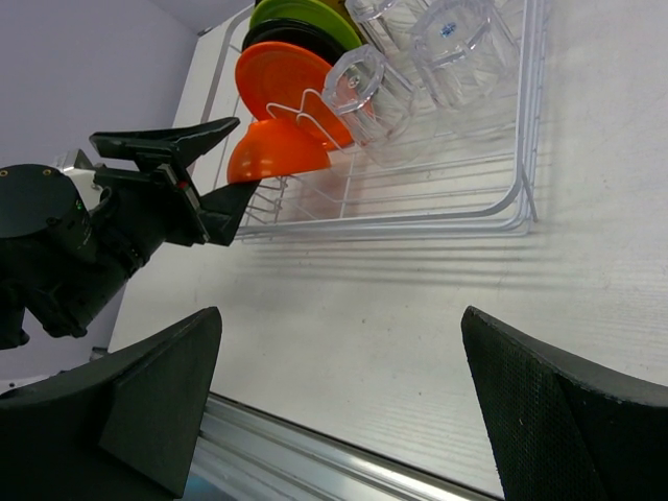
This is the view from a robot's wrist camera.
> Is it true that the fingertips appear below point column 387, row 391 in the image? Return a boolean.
false
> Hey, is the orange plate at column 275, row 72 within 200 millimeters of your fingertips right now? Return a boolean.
false
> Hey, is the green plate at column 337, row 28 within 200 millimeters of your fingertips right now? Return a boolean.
false
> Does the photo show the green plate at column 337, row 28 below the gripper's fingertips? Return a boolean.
false
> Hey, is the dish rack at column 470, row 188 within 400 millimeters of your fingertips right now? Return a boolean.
true
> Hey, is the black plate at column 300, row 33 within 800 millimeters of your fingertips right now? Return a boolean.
true
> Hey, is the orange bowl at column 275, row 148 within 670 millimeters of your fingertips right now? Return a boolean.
true
